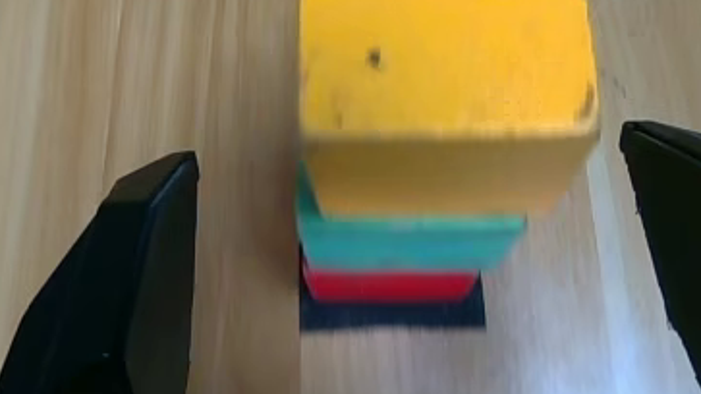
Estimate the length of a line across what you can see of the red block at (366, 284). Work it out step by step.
Actual size ≈ 4.1 cm
Edge pixels: (306, 280), (472, 291)
Size in pixels = √((472 - 306)² + (291 - 280)²) = 166 px
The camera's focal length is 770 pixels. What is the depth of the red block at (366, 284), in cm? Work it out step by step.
Depth = focal length × actual size / size in pixels = 770 × 4.1 / 166 = 19.0 cm
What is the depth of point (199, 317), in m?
0.204
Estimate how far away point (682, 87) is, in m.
0.221
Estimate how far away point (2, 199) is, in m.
0.219
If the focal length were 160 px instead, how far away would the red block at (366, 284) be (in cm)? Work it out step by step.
Depth = focal length × actual size / size in pixels = 160 × 4.1 / 166 = 4.0 cm
